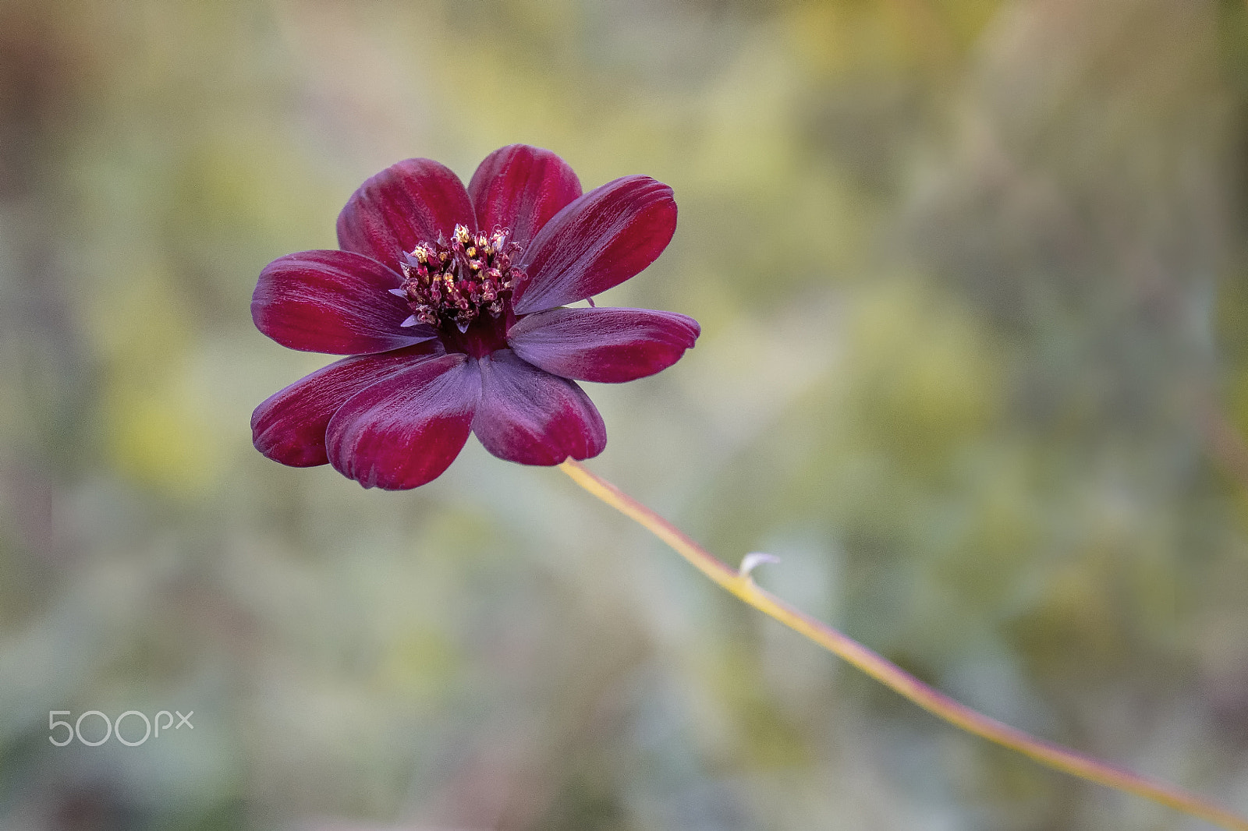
Which has the lower depth value, the flower petal @ (602, 341) or the spot at (820, 365)?
the flower petal @ (602, 341)

Of the flower disc florets and the spot at (830, 381), which is a longer way from the camera?
the spot at (830, 381)

In this image, which is closer: the dark red flower @ (465, 317) or the spot at (1238, 288)?
the dark red flower @ (465, 317)

What is the distance between the camera and the spot at (307, 72)?
approx. 5.5 inches

What's the straight distance from the flower petal @ (602, 341) over to the dark red flower @ (465, 317)?
approx. 0.6 inches

